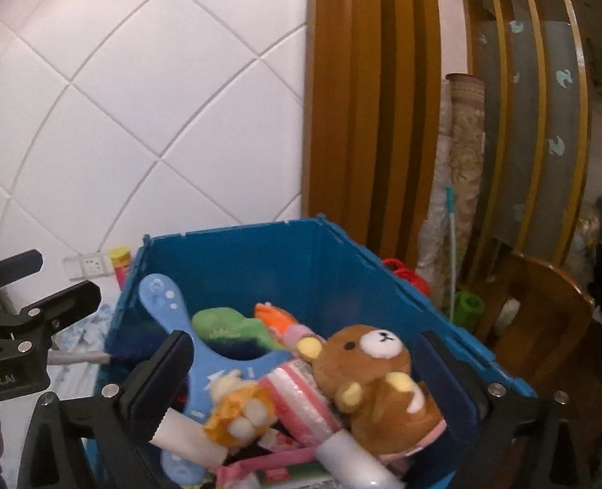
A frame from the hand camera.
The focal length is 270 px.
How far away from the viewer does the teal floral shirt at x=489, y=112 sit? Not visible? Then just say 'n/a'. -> n/a
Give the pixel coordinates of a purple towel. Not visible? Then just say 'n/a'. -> n/a
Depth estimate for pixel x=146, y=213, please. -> Somewhere near 0.706 m.
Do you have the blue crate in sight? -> Yes
